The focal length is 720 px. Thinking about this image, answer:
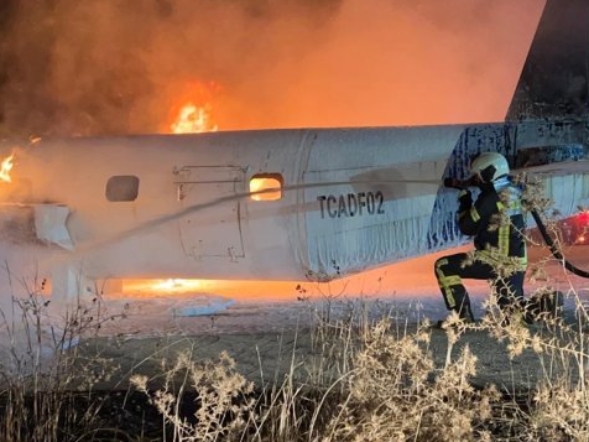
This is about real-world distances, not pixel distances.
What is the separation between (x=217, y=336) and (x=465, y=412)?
4.51 m

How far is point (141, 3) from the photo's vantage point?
21492 mm

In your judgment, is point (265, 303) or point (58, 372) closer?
point (58, 372)

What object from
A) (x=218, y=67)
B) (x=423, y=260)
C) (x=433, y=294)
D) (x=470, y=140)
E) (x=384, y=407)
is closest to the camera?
(x=384, y=407)

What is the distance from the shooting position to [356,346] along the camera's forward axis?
6670mm

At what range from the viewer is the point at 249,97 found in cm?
2088

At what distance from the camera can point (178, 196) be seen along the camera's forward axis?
9.14 m

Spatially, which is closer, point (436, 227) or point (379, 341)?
point (379, 341)

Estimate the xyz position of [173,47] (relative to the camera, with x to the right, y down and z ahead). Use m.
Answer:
(-3.65, -5.24, 21.63)

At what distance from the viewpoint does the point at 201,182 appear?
358 inches

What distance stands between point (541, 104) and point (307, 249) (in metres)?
3.76

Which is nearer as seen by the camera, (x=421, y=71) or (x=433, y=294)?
(x=433, y=294)

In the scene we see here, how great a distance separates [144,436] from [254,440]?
0.94m

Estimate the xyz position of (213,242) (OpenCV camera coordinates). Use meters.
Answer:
(-1.04, 0.27, 9.13)

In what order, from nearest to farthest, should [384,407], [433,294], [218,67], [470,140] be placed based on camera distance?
[384,407]
[470,140]
[433,294]
[218,67]

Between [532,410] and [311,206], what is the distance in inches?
184

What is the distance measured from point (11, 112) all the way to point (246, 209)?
1701cm

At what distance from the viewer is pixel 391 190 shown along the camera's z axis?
904 cm

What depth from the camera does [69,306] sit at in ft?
29.7

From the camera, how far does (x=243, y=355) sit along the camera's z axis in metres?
6.87

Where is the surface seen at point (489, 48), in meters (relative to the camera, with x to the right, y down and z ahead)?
(5.44, -4.81, 20.45)

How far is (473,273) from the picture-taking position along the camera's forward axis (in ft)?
27.1

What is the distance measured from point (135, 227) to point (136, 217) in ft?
0.46
